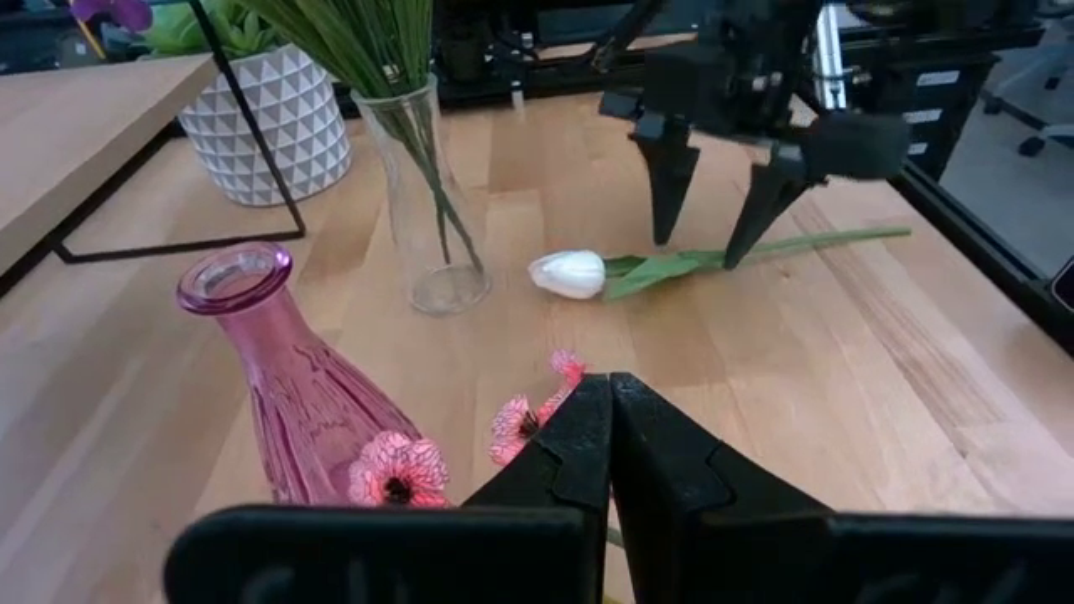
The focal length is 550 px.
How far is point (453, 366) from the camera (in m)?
0.335
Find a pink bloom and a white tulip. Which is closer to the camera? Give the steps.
Pink bloom: at (400, 468), depth ≈ 17.4 cm
White tulip: at (568, 270), depth ≈ 34.6 cm
Comparison: 17.4 < 34.6
Closer to the camera: pink bloom
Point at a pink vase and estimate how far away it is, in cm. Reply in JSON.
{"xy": [323, 408], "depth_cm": 20.5}
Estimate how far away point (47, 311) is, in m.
0.411
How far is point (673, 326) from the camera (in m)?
0.345
